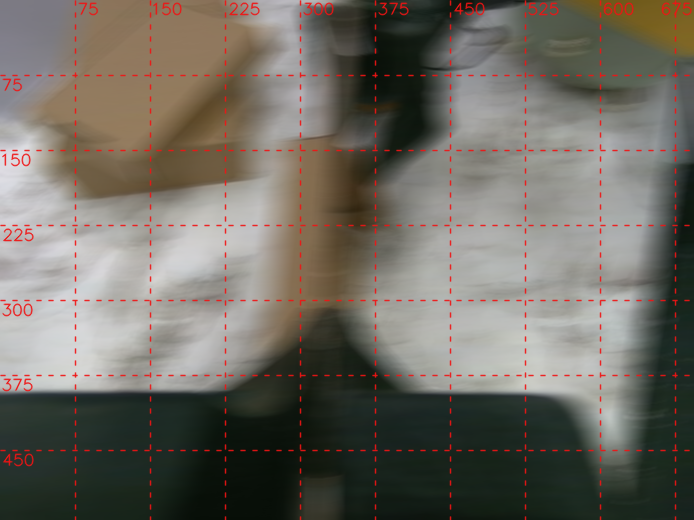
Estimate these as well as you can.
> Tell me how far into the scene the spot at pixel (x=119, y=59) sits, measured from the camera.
~41.3 centimetres
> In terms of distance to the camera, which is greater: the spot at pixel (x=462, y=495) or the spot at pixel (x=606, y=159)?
The spot at pixel (x=606, y=159)
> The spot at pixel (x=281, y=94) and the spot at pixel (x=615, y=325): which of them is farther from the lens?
The spot at pixel (x=281, y=94)
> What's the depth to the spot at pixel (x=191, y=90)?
~39.3 centimetres
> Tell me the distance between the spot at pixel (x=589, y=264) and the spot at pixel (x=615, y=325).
~6.3 centimetres
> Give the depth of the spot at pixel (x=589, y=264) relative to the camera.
~41.6 centimetres
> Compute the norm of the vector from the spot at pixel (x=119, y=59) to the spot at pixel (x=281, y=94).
~17.8 centimetres
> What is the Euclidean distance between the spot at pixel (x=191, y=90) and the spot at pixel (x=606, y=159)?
~44.7 centimetres
